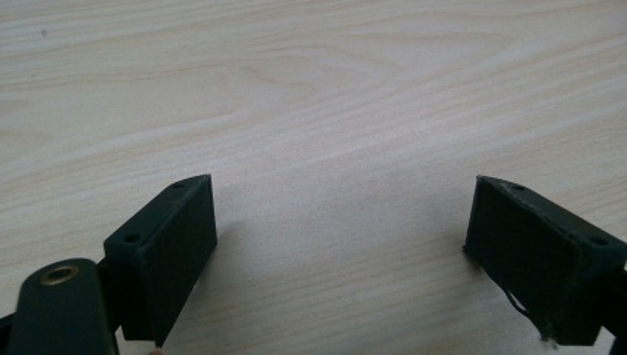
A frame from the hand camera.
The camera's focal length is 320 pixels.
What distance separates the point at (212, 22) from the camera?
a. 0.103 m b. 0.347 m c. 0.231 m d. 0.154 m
d.
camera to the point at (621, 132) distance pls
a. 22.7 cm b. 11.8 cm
b.
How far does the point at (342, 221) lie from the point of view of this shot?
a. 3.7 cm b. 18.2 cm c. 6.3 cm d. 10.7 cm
d.
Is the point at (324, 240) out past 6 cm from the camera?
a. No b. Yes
b.
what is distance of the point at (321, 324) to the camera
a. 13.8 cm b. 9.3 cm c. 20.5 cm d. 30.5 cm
b.
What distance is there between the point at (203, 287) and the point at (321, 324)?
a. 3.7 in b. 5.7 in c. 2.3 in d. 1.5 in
d.
